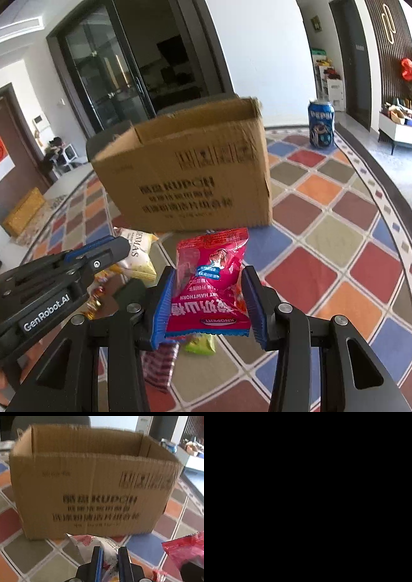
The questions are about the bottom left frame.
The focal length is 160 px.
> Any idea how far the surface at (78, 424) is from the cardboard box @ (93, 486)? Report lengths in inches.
22.8
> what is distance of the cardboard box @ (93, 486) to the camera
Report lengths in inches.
7.9
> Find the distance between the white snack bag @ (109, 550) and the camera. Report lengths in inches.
5.0
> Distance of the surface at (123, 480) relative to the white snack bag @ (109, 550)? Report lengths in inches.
3.9
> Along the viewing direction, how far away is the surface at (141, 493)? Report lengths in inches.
8.7
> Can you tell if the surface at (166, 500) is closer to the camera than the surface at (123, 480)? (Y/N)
N
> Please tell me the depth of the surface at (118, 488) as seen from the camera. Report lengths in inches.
8.2
